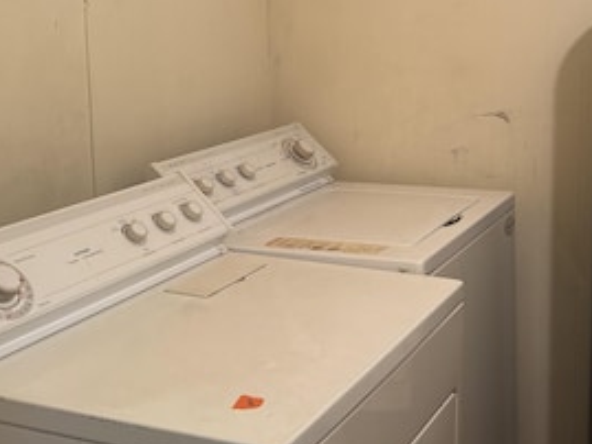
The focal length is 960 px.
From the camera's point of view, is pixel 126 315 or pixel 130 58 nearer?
pixel 126 315

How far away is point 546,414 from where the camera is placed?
2.37 m

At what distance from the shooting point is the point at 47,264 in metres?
1.50

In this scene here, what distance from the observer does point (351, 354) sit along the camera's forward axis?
134 cm

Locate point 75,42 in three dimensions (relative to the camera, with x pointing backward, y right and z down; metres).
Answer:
(-1.84, -0.41, -0.34)

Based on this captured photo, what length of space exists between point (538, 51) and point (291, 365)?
1.20 metres

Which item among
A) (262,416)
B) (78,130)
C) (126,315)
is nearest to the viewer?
(262,416)

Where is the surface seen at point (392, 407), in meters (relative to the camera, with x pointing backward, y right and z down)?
(-1.40, 0.14, 0.26)

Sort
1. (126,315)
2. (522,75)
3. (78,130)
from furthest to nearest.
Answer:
(522,75) → (78,130) → (126,315)

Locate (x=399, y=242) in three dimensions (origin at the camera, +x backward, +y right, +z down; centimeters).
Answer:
(-181, 20, 4)

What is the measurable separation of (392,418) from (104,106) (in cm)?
89

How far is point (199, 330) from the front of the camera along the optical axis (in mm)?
1462

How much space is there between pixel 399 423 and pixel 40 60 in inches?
35.5

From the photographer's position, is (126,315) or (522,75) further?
(522,75)

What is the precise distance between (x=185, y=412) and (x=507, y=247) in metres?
1.19

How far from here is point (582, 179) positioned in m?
2.21

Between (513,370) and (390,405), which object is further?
(513,370)

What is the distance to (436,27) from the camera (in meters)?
2.29

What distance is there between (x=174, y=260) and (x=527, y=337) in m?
1.02

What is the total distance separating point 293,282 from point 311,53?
3.11 ft

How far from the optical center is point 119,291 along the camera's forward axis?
1.59 m

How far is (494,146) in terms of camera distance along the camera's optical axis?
2286mm

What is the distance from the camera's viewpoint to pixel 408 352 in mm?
1425
